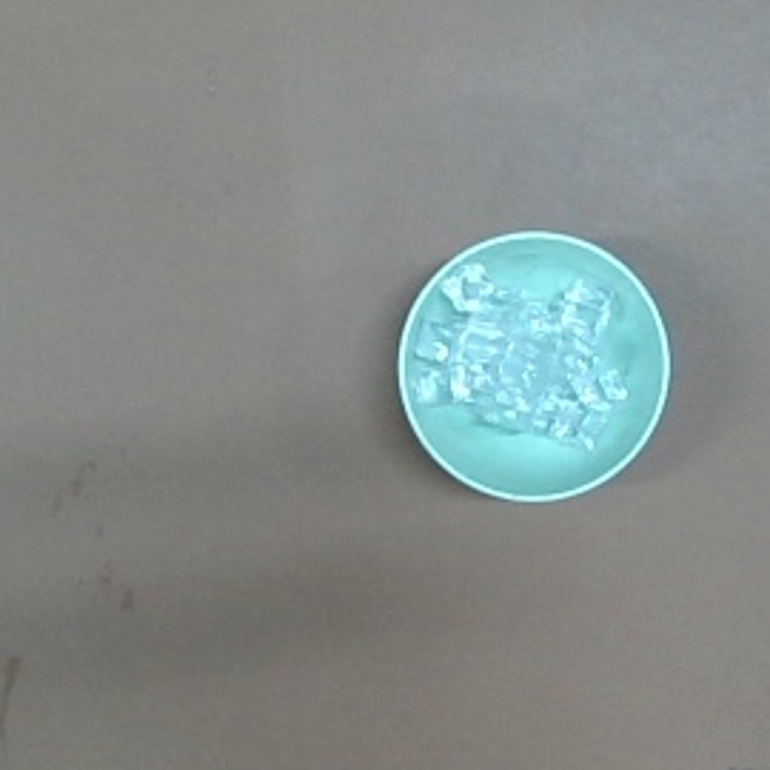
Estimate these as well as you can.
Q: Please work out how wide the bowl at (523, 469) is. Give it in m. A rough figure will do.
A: 0.14 metres
